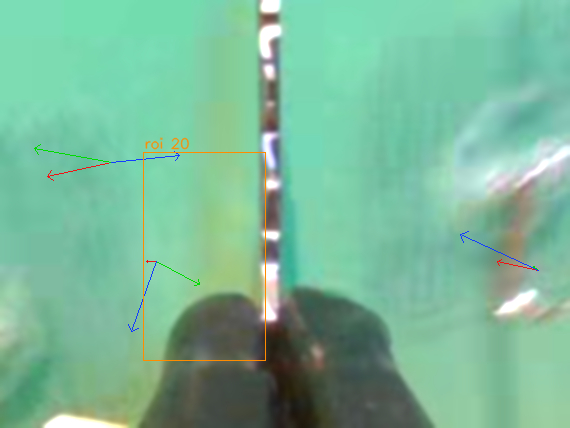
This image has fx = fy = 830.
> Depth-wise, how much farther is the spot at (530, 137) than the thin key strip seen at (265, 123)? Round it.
0.02 m.
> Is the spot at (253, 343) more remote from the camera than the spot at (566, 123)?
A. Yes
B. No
B. No
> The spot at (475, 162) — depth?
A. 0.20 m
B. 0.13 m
B. 0.13 m
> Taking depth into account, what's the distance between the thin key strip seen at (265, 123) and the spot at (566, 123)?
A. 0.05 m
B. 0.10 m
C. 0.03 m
A. 0.05 m
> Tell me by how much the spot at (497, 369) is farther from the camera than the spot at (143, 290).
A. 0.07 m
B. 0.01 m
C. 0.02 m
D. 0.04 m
D. 0.04 m
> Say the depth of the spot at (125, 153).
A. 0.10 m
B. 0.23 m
A. 0.10 m
